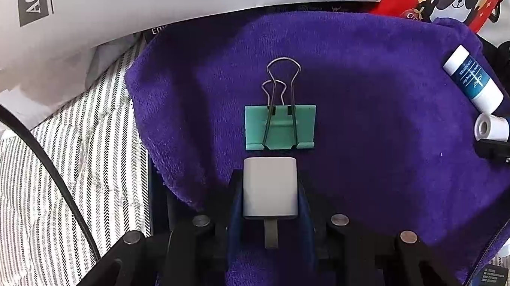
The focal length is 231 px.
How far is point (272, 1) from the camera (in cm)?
13.8
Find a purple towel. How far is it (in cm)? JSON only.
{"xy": [385, 101], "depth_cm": 16.1}
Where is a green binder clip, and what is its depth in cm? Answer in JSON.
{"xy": [281, 126], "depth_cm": 13.1}
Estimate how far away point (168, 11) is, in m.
0.094
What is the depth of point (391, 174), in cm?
13.4
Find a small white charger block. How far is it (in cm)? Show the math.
Pixel: (270, 184)
Edges: (243, 187), (297, 187)
Apparent size = 297 - 243 = 54 px
Actual size ≈ 2.5 cm
Distance from the camera = focal length * actual size / apparent size = 231 * 2.5 / 54 = 10.7 cm
